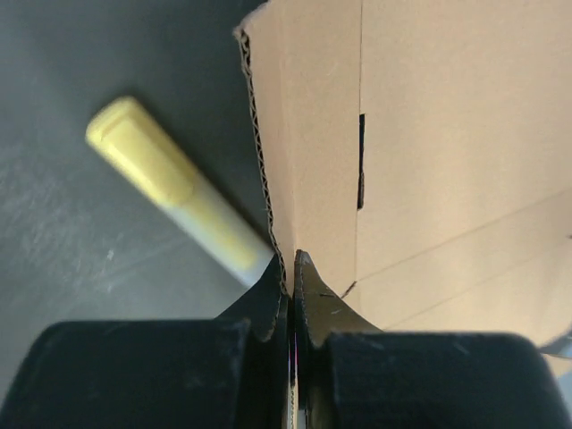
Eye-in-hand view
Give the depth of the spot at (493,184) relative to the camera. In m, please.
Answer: Close to 0.260 m.
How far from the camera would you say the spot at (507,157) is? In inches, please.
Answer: 9.9 in from the camera.
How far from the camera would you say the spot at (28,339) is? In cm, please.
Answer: Estimated at 16.7 cm.
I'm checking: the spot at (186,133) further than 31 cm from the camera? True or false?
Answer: false
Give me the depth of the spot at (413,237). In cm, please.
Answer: Estimated at 24.9 cm.
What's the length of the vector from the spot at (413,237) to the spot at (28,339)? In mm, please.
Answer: Roughly 234 mm in a straight line.
